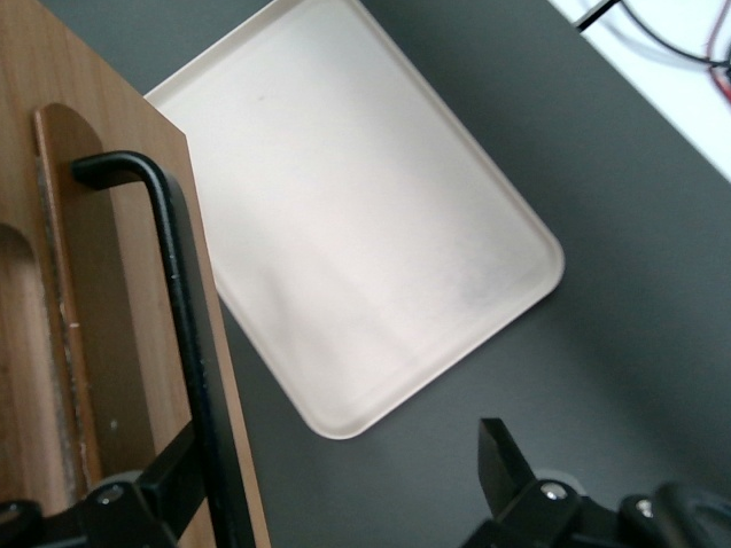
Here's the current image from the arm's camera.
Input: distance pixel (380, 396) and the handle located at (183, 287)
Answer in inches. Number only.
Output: 11.3
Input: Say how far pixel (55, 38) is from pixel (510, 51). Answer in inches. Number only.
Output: 15.0
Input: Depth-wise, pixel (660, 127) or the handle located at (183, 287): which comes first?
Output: handle located at (183, 287)
